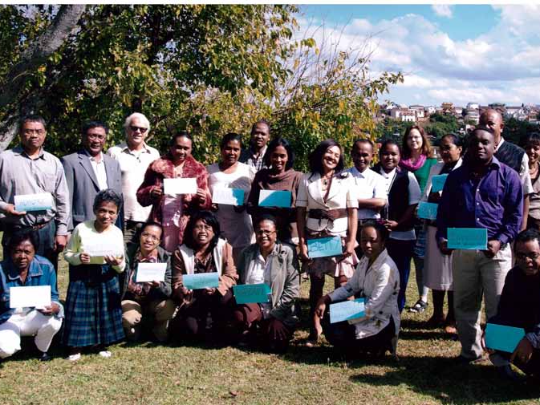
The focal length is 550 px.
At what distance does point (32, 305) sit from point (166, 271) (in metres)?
1.35

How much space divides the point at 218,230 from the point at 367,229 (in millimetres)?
1599

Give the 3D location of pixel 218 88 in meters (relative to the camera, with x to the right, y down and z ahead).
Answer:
(-0.90, -1.99, 9.55)

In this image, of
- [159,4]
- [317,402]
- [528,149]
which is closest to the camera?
[317,402]

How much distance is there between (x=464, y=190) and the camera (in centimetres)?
479

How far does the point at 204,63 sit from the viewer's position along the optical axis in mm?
9354

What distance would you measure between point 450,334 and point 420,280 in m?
1.08

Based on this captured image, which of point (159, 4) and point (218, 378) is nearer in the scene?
point (218, 378)

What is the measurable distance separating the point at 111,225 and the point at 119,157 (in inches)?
39.0

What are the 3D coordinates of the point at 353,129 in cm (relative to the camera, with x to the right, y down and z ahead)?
(142, -124, 924)

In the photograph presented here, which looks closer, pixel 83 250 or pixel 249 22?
pixel 83 250

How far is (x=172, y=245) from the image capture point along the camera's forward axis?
5.98 metres

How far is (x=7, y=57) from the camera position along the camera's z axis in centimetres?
1050

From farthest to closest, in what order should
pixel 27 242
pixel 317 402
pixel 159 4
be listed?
pixel 159 4, pixel 27 242, pixel 317 402

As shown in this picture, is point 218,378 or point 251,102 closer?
point 218,378

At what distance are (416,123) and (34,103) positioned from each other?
6860 millimetres

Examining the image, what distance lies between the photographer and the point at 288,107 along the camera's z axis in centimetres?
938

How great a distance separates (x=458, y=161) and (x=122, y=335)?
4.07 m

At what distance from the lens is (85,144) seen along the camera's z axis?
19.2 feet

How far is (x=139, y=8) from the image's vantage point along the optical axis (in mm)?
8766

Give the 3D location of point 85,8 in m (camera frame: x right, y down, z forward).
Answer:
(-3.15, -3.32, 9.37)

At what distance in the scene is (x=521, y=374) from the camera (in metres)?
4.77

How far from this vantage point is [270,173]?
591 centimetres
